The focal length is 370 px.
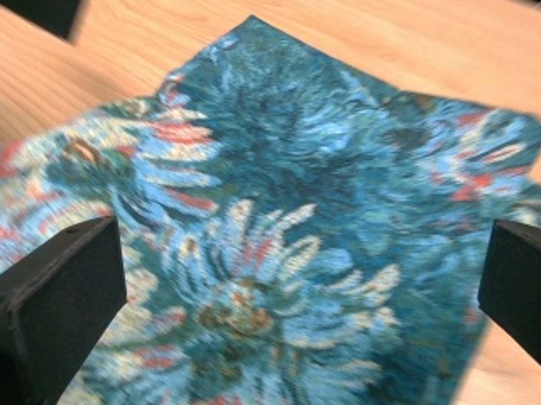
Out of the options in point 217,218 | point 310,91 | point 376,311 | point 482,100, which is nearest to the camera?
point 376,311

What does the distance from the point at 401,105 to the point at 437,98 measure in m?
0.017

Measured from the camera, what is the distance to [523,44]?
0.292 m

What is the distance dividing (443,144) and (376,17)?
18.9 centimetres

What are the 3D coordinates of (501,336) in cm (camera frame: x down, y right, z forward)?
(5.2, 8.9, 14.2)

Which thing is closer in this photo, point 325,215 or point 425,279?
point 425,279

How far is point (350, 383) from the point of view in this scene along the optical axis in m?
0.111

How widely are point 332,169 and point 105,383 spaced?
0.123m

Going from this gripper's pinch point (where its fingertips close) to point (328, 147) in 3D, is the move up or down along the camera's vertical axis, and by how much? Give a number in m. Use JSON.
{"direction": "up", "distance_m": 0.034}

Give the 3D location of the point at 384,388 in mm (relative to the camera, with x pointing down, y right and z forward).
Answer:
(56, 34, 110)

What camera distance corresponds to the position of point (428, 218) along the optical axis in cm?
14.9

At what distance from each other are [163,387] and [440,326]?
94mm

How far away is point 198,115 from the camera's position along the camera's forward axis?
0.190 m

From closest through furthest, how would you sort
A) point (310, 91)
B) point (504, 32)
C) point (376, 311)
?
1. point (376, 311)
2. point (310, 91)
3. point (504, 32)

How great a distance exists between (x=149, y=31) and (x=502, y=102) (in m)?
0.252

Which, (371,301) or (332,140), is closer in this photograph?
(371,301)

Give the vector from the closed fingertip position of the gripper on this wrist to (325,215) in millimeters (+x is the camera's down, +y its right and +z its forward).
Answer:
(-1, 16, 46)

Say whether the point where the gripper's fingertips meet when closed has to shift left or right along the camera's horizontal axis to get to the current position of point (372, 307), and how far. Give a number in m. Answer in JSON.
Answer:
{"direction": "right", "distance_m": 0.029}

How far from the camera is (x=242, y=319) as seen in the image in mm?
129

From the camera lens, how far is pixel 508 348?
0.140m

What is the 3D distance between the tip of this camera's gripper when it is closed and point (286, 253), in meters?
0.037

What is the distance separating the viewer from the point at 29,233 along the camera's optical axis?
0.112 m

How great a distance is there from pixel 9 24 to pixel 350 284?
0.298m

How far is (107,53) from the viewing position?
0.814 ft

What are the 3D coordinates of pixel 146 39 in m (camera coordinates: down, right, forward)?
(-0.117, -0.089, 0.262)

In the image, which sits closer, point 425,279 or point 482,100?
point 425,279

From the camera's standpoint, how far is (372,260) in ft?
0.479
